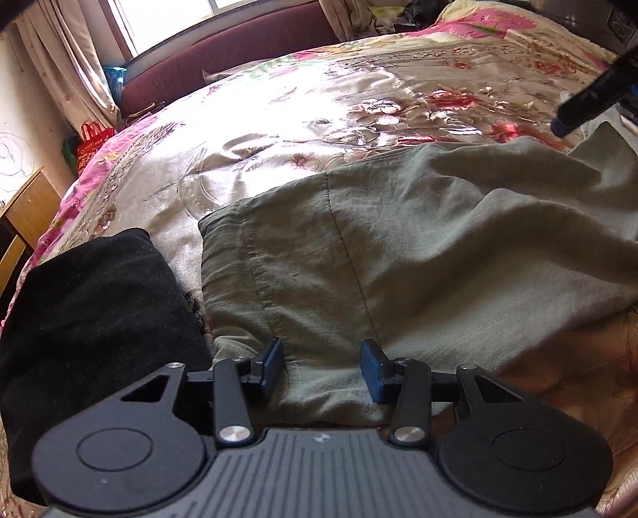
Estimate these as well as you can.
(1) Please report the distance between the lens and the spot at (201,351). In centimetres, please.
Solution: 16.1 cm
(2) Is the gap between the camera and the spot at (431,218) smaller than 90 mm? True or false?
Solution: false
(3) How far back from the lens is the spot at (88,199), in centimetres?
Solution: 52.7 cm
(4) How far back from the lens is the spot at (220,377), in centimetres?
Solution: 8.8 cm
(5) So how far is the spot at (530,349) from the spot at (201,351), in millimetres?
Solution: 173 mm
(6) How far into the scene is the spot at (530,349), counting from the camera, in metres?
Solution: 0.105 m
